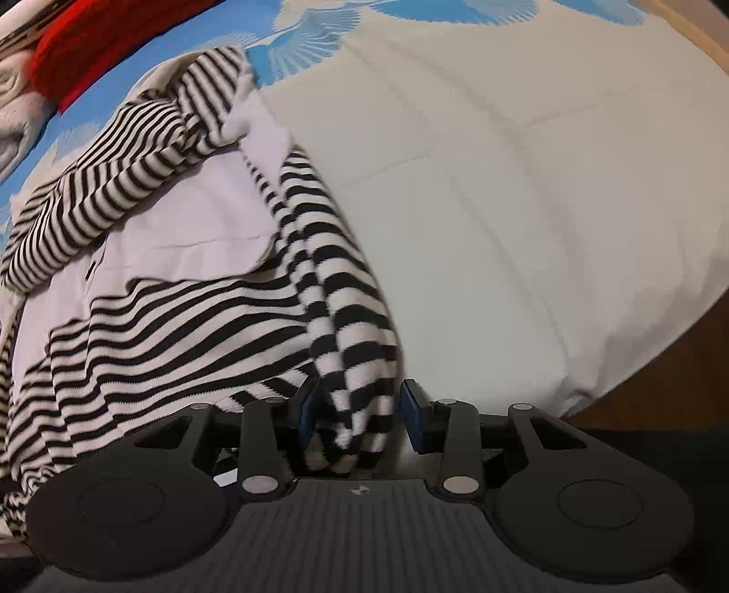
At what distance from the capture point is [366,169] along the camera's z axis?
0.24 meters

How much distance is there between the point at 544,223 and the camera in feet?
0.68

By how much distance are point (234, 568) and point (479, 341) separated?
7.00 inches

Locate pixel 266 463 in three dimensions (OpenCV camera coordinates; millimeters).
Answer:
(-20, 32, 64)

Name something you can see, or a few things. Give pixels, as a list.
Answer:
- brown floor (660, 388)

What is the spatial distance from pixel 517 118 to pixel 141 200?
0.35 meters

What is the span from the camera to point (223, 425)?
8.3cm

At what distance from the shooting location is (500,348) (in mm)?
186

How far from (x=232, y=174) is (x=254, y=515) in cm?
27.4

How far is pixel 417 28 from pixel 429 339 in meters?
0.38

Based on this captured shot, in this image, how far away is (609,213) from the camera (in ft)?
0.66

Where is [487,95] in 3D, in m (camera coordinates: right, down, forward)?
(0.116, -0.197, 0.254)

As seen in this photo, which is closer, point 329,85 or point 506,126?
point 506,126

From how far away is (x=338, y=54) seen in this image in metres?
0.31

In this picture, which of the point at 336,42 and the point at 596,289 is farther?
the point at 336,42

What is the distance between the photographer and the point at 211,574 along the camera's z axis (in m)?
0.03

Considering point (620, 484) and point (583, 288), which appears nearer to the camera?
point (620, 484)

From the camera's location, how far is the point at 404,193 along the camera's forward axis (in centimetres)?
23.1
